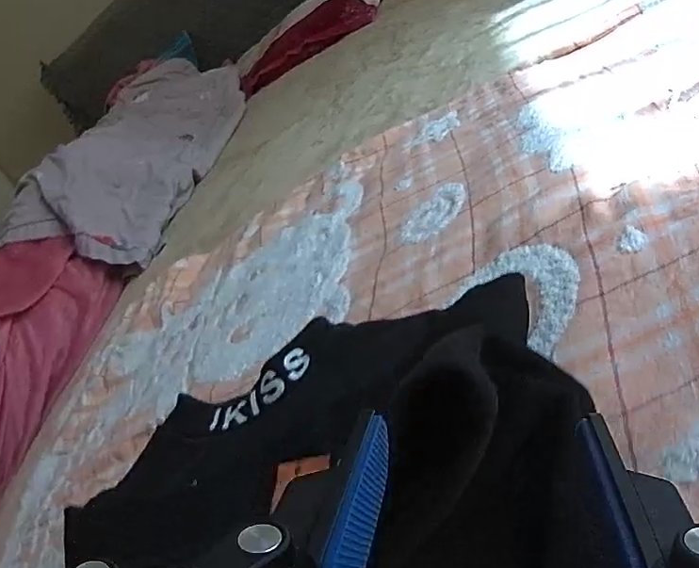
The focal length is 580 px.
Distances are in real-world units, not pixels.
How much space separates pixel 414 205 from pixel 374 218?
4.2 centimetres

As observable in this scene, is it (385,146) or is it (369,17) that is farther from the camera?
(369,17)

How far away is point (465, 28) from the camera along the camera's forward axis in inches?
32.75

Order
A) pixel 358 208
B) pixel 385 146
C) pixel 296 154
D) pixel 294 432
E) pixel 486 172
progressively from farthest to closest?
1. pixel 296 154
2. pixel 385 146
3. pixel 358 208
4. pixel 486 172
5. pixel 294 432

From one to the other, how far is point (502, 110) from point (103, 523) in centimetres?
49.9

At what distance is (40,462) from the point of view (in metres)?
0.633

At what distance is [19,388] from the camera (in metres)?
0.772

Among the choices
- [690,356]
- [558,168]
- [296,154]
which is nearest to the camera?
[690,356]

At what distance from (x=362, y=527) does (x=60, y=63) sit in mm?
2624

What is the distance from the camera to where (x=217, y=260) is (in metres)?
0.702

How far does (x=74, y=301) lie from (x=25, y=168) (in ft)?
7.252

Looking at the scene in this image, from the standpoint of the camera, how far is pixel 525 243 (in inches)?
13.82

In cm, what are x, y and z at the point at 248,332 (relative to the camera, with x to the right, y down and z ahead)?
(-9.1, 4.2, 51.1)

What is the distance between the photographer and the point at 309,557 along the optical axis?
0.260ft

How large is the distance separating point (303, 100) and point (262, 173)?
31.1cm

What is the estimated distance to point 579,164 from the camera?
37.4 centimetres

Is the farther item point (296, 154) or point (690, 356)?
point (296, 154)

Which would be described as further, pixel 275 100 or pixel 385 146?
pixel 275 100

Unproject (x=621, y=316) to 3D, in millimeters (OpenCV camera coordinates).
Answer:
(133, 16, 262)

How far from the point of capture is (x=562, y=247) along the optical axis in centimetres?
32.3

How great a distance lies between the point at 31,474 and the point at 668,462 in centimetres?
73.3

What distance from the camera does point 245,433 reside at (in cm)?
37.5

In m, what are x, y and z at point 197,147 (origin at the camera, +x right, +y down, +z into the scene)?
(-0.354, -0.303, 1.260)
